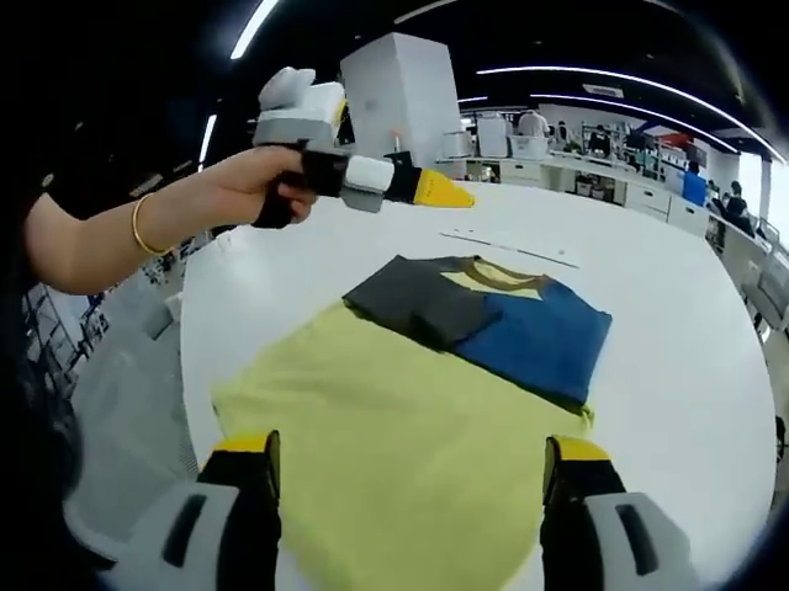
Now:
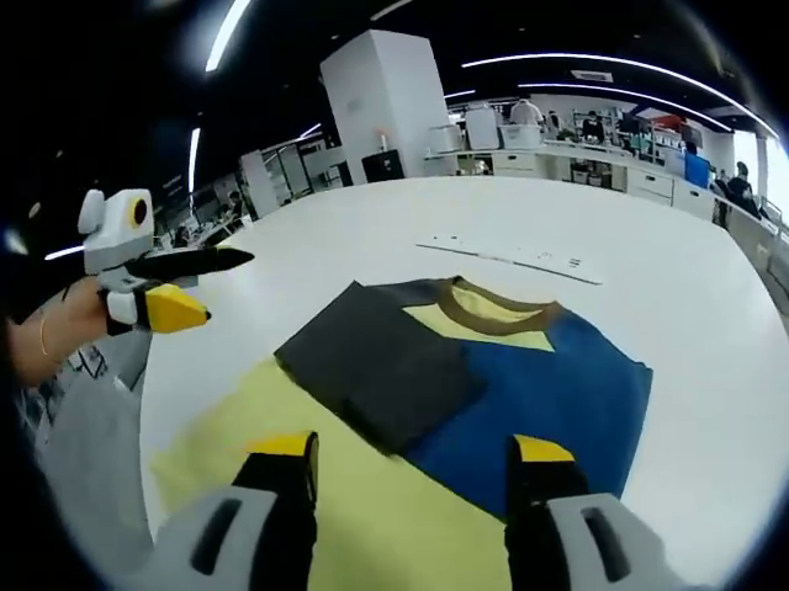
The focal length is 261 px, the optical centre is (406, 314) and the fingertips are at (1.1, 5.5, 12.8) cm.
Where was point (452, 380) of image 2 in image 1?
[481, 309]
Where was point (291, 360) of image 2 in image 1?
[357, 300]
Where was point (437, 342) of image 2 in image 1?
[466, 291]
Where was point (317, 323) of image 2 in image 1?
[376, 278]
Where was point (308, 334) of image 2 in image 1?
[370, 284]
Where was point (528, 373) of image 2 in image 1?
[526, 311]
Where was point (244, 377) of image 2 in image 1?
[312, 315]
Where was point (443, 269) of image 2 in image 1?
[463, 251]
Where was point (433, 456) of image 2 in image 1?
[470, 350]
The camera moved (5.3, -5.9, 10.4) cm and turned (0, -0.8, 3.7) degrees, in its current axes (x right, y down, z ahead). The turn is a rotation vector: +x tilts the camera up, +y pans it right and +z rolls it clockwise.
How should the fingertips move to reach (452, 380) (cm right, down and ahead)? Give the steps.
In image 1: (481, 309)
Lens distortion: small
Without the rotation = (481, 309) rotated by (0, 0.8, -3.7) degrees = (484, 304)
Shift in y = 304 - 380 = -76 px
Pixels from centre = 304 - 314 = -10 px
Depth = (focal length · move down - pixels from centre · move ahead) / shift = (261 · (-5.9) - (-10) · 10.4) / (-76) = (-1539.9 - (-104)) / (-76) = -1435.9 / (-76) = 18.9 cm
Right of the camera ≈ 3.5 cm
Down from the camera ≈ 4.9 cm
Offset = (right, down, depth) - fingertips = (3.5, 4.9, 18.9) - (1.1, 5.5, 12.8) = (2.4, -0.6, 6.1) cm
Is that point where the fingertips would close? no
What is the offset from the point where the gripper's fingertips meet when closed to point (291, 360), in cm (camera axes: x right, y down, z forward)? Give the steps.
In image 1: (357, 300)
Lens distortion: too large to triangulate
Depth by eye ≈ 23.8 cm
Right of the camera ≈ -11.4 cm
Down from the camera ≈ 4.5 cm
Offset = (right, down, depth) - fingertips = (-11.4, 4.5, 23.8) - (1.1, 5.5, 12.8) = (-12.5, -1.0, 11.0) cm
Is that point where the fingertips would close? no
